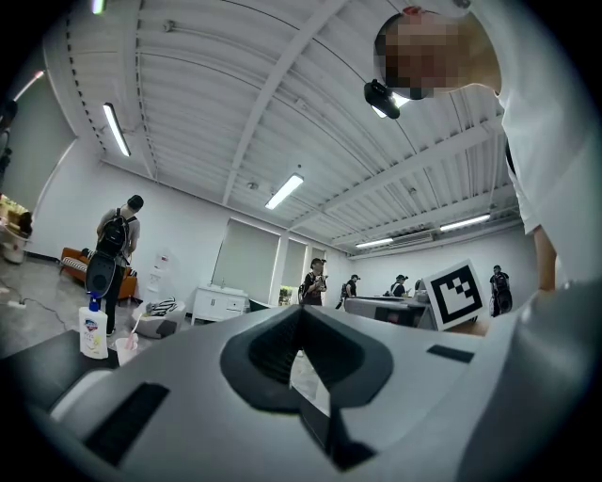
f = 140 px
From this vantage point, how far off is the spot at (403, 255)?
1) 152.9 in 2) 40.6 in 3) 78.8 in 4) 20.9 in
1)
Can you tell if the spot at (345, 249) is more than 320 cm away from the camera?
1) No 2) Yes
2)
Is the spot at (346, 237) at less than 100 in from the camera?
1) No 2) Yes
1)
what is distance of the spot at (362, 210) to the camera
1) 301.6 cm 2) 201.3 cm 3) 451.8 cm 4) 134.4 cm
1)
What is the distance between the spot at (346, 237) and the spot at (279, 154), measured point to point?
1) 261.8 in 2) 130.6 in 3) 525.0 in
2)
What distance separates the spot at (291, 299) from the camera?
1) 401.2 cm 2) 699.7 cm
1)
